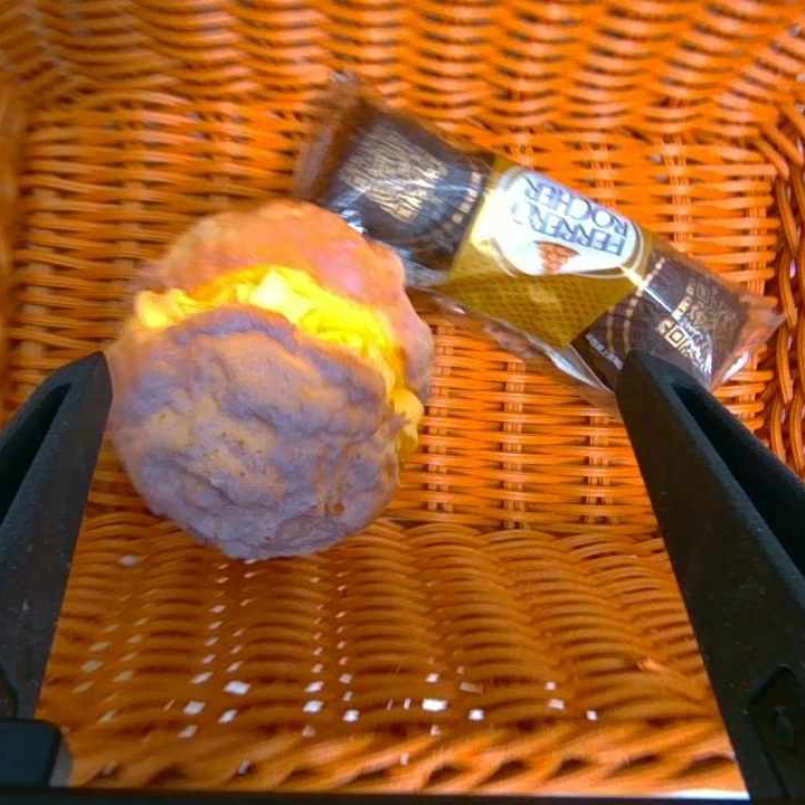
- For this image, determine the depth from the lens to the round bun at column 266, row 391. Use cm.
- about 14.9 centimetres
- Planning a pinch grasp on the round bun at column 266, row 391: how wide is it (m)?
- about 0.072 metres
